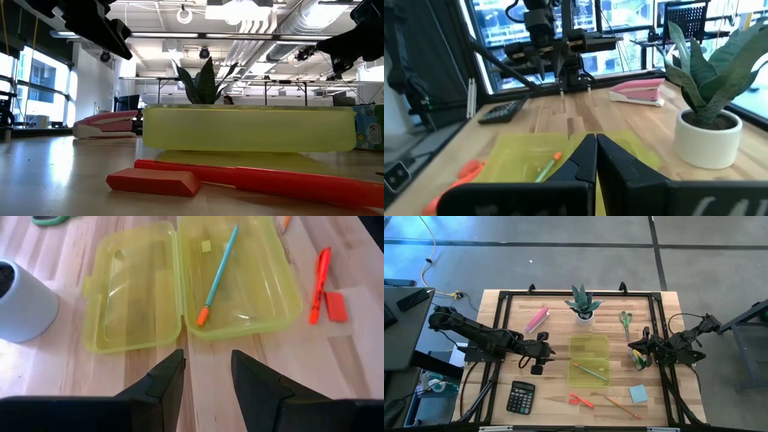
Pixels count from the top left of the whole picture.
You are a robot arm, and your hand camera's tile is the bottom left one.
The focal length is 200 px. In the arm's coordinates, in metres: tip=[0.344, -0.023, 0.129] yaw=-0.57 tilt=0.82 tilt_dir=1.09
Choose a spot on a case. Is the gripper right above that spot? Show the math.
Case: at (192, 276)
Where the gripper would land: (214, 393)
Gap right in the picture: about -0.026 m
Gap up in the picture: about 0.179 m
Picture right, in the arm's axes = (cos(yaw), sin(yaw)) = (cos(-0.57), sin(-0.57)) = (0.842, -0.540)
Picture up, in the arm's axes = (-sin(yaw), cos(yaw)) = (0.540, 0.842)
Move = gap right * picture right + gap up * picture up = -0.026 * (0.842, -0.540) + 0.179 * (0.540, 0.842) = (0.075, 0.165) m
Goal = tip + move = (0.344, -0.023) + (0.075, 0.165) = (0.419, 0.142) m
Distance to move = sqrt(0.075^2 + 0.165^2) = 0.181 m
Lined up (within 0.02 m)? 0.181 >= 0.02, so no
